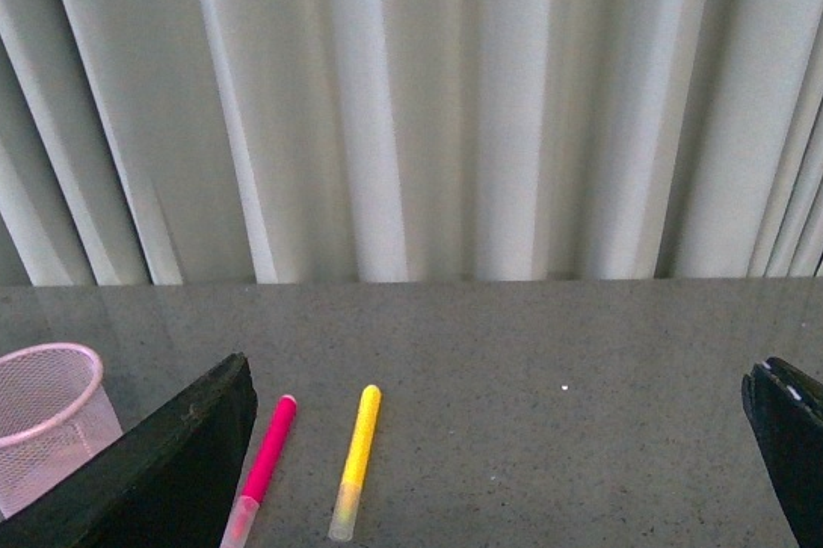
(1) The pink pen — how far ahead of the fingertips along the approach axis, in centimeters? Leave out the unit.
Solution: 17.8
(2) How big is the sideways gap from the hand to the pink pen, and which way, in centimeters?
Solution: 13.9 left
